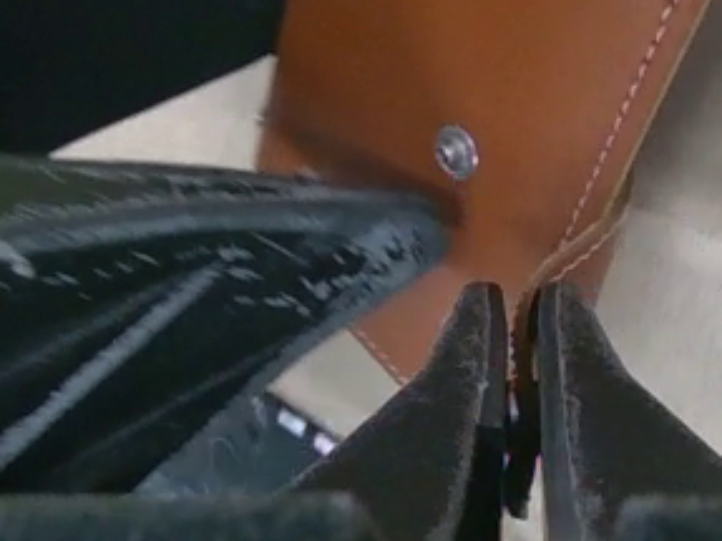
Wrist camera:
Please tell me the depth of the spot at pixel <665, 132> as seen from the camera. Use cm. 16.8 cm
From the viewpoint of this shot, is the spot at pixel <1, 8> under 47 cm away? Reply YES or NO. YES
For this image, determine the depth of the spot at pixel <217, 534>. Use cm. 3.5 cm
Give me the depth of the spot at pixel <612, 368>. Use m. 0.107 m
